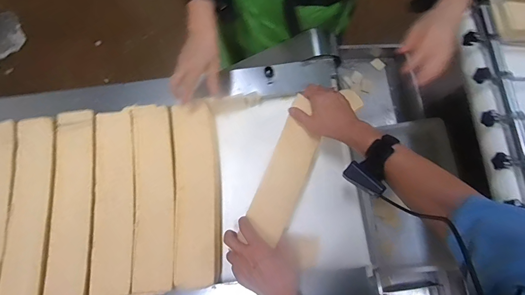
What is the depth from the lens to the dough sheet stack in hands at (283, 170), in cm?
61.6
